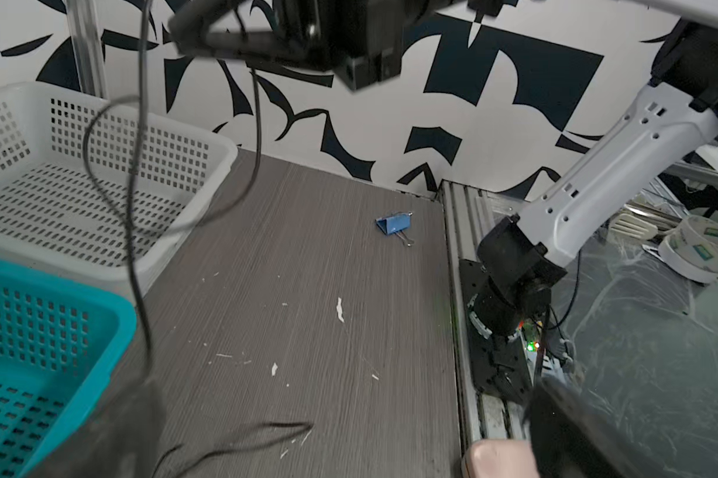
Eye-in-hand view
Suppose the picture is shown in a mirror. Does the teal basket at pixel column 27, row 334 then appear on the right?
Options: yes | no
yes
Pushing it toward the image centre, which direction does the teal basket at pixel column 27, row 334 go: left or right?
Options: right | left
right
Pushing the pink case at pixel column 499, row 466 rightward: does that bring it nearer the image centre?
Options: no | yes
no
